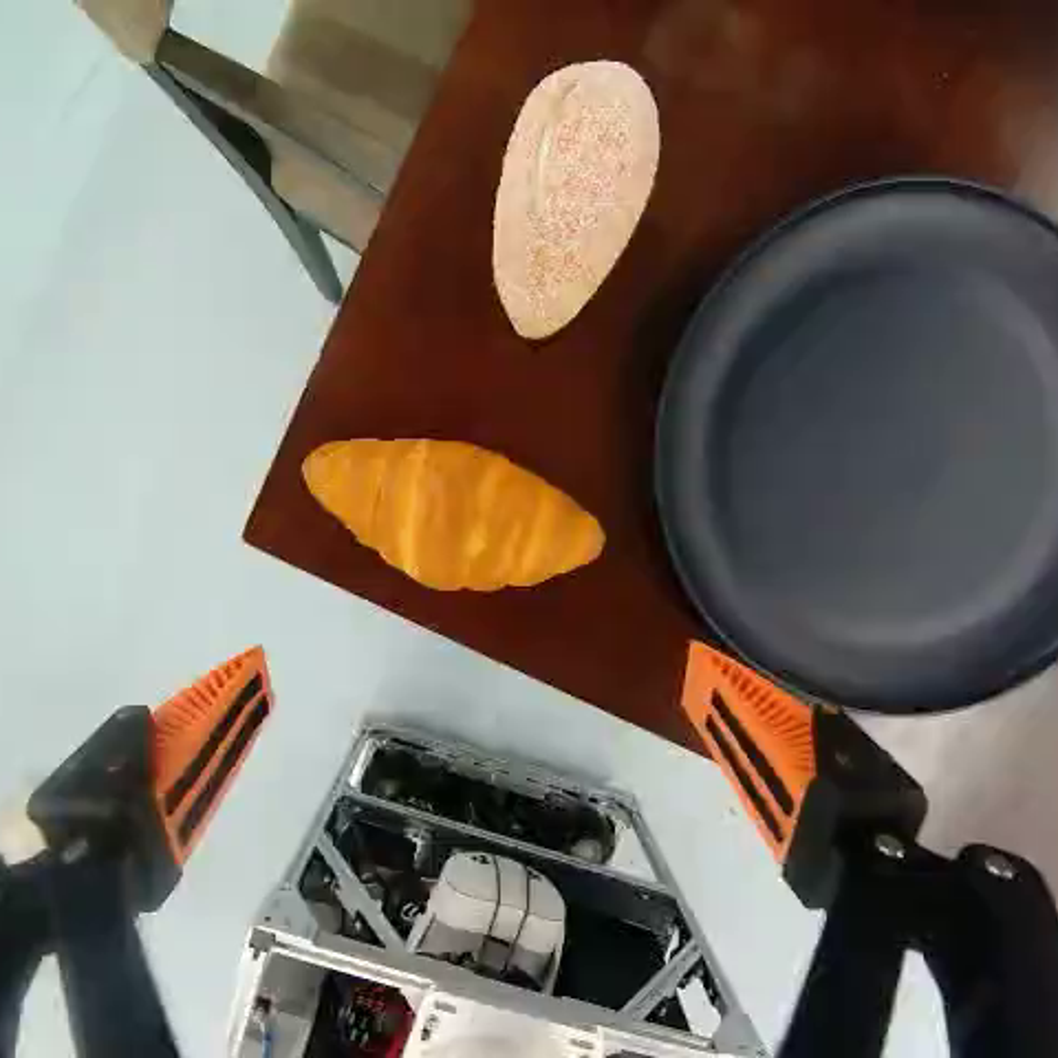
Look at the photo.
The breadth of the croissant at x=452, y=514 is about 2.7in.
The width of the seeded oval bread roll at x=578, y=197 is 2.3in.
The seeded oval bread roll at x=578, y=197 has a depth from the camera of 7.9in.
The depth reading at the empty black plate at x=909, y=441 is 10.2in.
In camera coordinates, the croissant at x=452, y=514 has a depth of 8.8in.
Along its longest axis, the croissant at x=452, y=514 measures 4.8in.
